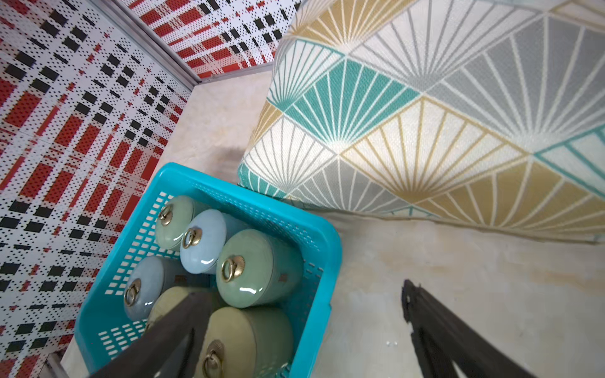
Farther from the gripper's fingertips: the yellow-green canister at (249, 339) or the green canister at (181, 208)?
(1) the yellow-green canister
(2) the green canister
(2)

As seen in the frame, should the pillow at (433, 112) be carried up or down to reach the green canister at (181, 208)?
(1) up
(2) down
(2)

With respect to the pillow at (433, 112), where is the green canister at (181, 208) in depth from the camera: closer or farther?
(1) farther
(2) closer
(1)

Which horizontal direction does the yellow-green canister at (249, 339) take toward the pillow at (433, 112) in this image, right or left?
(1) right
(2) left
(1)

